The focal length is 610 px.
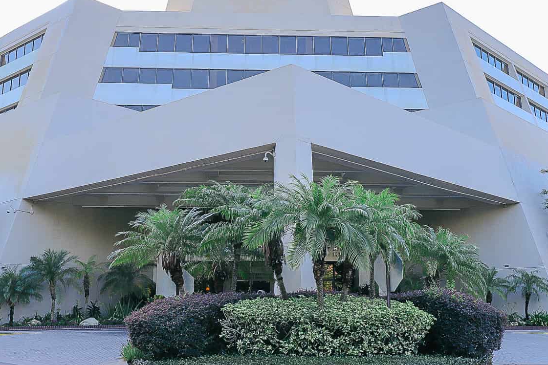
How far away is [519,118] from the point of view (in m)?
31.4

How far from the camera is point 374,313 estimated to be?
12.4 meters

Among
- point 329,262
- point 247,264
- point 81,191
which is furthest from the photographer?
point 329,262

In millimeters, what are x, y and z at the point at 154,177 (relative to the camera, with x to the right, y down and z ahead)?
(-4689, -200, 23787)

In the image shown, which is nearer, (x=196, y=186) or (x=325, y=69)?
(x=196, y=186)

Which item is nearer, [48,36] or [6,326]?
[6,326]

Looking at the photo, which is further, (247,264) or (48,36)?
(48,36)

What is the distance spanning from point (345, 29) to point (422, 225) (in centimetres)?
1492

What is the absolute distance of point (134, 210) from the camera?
1295 inches

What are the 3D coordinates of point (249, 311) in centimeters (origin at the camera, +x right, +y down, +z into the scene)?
(-51, 261, 1259)

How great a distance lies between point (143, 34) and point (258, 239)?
88.5ft

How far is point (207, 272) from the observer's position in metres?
20.3

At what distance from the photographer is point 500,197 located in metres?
27.2

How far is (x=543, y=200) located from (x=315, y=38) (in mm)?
16150

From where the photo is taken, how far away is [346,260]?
1498cm

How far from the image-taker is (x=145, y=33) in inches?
1455

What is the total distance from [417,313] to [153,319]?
5.39m

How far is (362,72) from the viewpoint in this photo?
36.4 m

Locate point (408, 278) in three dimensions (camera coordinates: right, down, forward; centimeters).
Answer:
(621, 439, 2854)

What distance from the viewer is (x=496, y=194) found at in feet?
87.9

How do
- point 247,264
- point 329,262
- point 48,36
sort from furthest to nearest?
point 48,36 > point 329,262 > point 247,264

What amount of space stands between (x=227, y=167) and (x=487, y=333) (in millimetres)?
12823

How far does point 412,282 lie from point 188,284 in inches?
400
